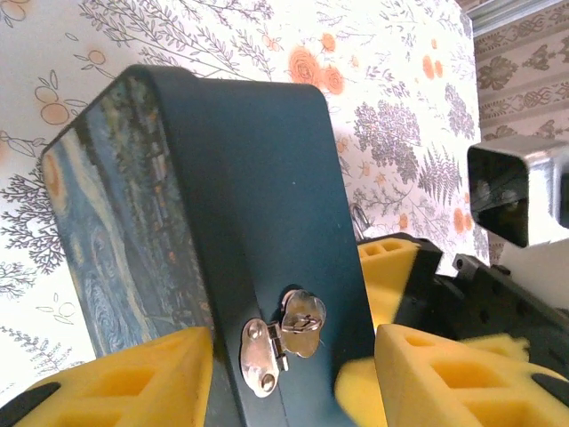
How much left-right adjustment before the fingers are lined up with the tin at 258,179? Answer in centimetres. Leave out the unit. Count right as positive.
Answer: -1.1
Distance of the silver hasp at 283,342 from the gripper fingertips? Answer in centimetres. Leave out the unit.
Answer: 1.6
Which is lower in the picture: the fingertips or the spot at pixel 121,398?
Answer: the spot at pixel 121,398
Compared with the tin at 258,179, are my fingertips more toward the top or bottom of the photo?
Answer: bottom
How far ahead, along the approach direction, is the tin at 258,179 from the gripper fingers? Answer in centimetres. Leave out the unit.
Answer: 3.3
